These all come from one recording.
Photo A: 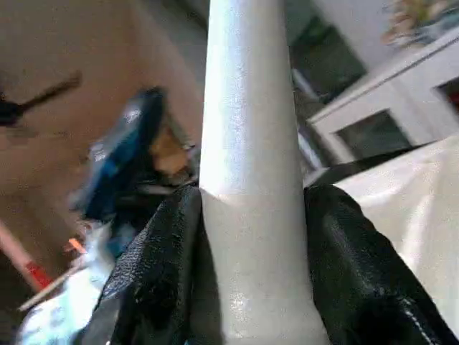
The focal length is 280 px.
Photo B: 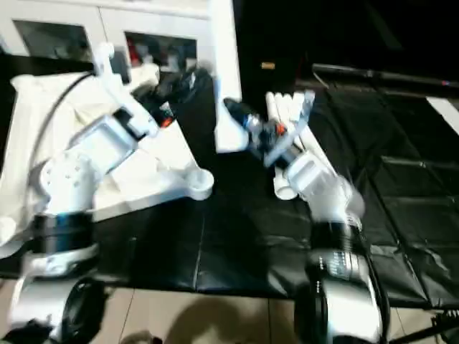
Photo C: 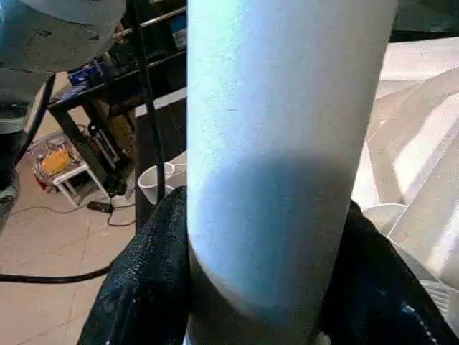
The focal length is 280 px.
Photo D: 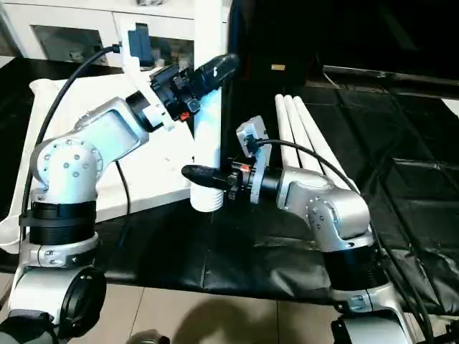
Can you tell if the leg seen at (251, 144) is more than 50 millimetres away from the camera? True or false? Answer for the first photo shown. true
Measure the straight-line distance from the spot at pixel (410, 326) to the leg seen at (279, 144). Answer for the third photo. 46 millimetres
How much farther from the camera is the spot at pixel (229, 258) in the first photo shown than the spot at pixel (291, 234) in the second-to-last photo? 21 millimetres
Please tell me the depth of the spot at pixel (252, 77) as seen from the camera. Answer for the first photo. 112 millimetres
